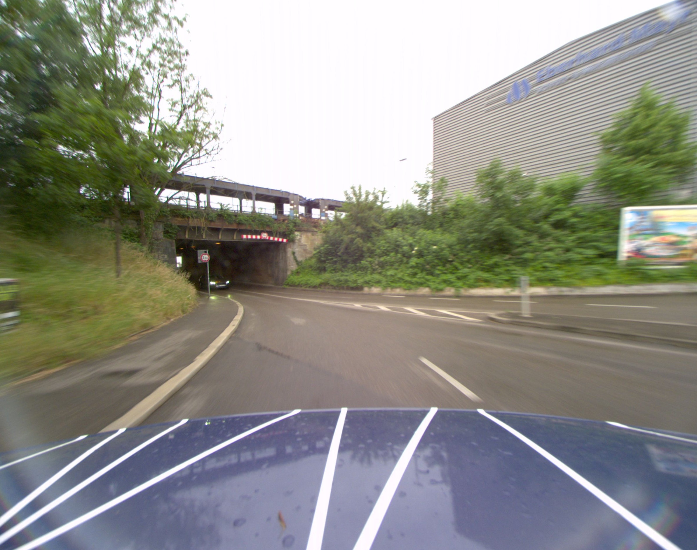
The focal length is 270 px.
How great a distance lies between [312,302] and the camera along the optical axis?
48.0ft

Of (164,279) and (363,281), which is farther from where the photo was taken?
(363,281)

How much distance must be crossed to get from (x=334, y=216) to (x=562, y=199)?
1426 centimetres

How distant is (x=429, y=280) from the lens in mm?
15298

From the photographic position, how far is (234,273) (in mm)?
34071

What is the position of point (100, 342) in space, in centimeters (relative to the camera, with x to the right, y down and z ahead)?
(-478, 129, 504)

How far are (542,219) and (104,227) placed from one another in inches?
1030

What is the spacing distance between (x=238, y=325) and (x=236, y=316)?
5.34ft

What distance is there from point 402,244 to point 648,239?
11.4 m

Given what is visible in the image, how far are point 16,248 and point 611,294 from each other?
22033 millimetres

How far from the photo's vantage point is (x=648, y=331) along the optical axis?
19.4 ft

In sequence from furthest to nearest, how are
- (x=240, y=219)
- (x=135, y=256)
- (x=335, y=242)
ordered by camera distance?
(x=335, y=242) → (x=240, y=219) → (x=135, y=256)

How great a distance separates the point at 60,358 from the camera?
4231mm

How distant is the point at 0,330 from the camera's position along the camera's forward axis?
427 cm

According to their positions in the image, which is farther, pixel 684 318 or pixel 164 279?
pixel 164 279

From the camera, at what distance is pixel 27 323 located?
5.44 meters

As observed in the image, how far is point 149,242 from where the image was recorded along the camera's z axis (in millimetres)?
16886

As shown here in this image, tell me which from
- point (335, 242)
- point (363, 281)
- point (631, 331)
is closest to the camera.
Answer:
point (631, 331)

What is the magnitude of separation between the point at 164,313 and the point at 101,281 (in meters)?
1.98

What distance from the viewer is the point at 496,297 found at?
44.2 feet

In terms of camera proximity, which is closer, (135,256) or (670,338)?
(670,338)

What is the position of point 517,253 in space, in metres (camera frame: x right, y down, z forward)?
(9.37, -1.20, 14.94)

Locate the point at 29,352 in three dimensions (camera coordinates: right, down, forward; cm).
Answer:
(-473, 114, 387)
